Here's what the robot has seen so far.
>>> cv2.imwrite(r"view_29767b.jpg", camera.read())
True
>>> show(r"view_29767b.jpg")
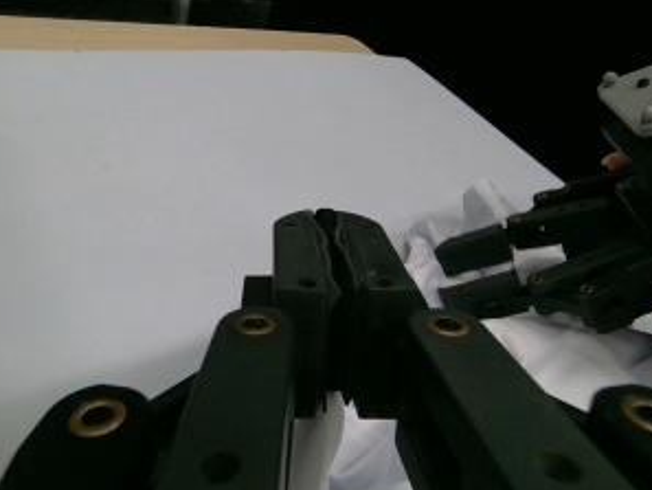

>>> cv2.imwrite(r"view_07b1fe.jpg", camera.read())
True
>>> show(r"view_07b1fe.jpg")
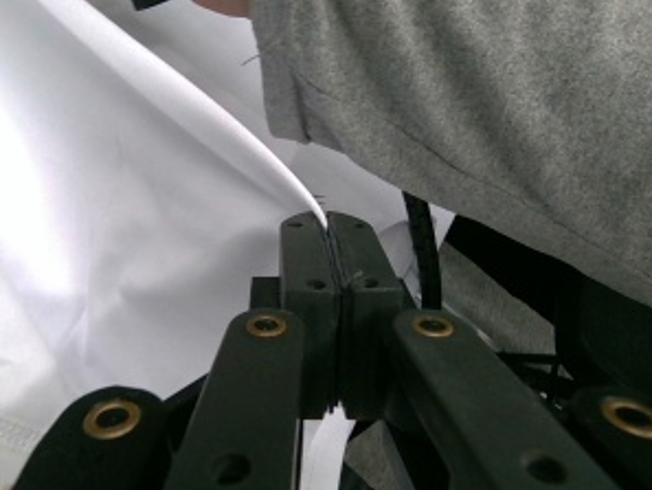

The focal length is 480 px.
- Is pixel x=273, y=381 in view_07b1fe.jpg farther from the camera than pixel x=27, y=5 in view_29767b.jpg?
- no
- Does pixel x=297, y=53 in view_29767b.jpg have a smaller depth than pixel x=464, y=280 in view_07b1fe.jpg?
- yes
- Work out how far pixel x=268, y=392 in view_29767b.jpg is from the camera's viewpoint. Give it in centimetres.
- 5.9 cm
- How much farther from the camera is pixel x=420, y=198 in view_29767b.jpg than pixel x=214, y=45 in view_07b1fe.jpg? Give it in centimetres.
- 10.4 cm
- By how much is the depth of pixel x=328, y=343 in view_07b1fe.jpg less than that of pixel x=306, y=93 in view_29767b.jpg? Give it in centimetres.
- 35.7 cm
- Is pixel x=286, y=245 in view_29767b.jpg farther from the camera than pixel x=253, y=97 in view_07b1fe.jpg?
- no
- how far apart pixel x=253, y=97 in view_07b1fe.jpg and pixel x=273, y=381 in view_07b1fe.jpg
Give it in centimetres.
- 23.6 cm
